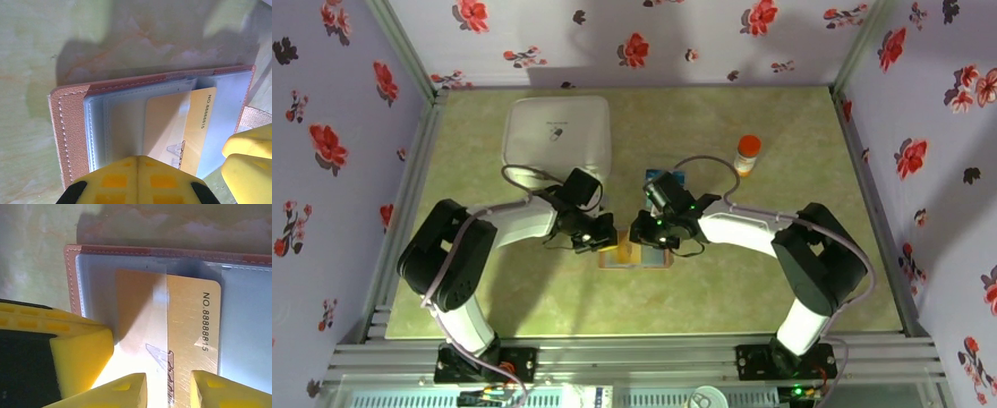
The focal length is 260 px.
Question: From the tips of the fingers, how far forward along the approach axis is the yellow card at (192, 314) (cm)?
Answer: about 2.5 centimeters

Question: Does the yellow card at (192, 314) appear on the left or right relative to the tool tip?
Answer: right

